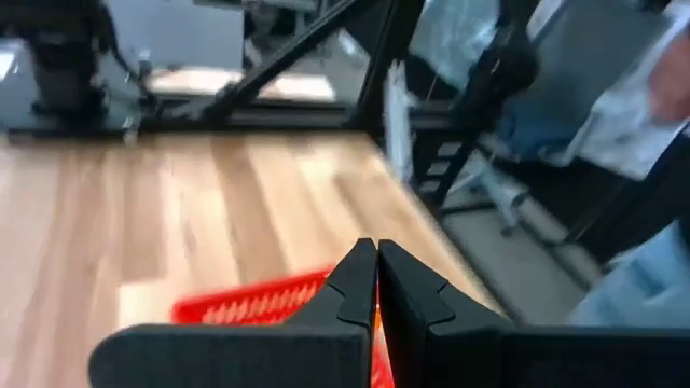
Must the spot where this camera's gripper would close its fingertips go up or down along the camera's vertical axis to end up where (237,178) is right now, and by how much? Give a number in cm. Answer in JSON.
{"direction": "up", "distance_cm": 3.9}

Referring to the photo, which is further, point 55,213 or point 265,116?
point 265,116

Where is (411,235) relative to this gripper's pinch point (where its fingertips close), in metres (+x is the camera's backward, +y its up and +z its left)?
(-0.285, -0.025, -0.062)

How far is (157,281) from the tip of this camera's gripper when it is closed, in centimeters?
23.1

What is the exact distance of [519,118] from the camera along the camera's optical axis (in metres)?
1.719

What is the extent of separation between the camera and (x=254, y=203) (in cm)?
36.5

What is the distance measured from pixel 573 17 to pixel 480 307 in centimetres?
203.8

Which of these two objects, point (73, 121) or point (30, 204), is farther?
point (73, 121)

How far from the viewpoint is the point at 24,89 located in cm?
36.5

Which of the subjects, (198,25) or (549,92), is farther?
(549,92)

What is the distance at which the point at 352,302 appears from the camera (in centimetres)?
6.6

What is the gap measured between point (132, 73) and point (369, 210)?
305mm

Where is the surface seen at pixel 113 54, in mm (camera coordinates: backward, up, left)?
(-352, 145, 238)

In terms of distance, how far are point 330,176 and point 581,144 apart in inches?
67.76

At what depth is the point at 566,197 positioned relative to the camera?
1.870m

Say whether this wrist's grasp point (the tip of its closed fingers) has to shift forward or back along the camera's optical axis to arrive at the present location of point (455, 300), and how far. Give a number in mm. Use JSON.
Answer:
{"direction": "back", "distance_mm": 42}

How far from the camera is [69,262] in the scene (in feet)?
0.863

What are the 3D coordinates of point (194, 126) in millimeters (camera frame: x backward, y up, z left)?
(-418, 84, 184)

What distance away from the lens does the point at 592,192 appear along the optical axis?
1.760 meters

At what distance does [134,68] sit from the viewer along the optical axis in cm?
39.3

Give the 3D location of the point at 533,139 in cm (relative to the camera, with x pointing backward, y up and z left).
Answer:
(-161.1, 26.6, -86.2)

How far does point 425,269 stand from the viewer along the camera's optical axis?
81 millimetres

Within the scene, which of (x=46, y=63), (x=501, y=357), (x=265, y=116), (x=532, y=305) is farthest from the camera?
(x=532, y=305)

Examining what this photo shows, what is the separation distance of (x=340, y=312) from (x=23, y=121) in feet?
1.382

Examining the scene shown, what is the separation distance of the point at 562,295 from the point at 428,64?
64.72 inches

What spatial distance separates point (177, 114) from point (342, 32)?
216 mm

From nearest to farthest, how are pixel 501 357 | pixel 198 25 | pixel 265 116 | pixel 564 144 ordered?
pixel 501 357
pixel 265 116
pixel 198 25
pixel 564 144
